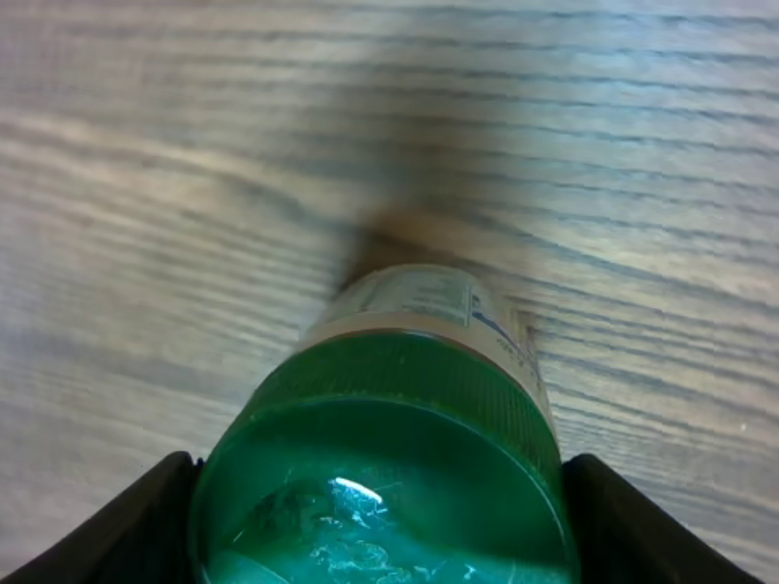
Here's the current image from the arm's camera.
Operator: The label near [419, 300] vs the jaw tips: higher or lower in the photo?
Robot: higher
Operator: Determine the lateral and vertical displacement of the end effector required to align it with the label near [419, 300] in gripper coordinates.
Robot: right 0.5 centimetres and up 2.1 centimetres
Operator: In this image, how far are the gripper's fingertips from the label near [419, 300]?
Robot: ~3.9 centimetres
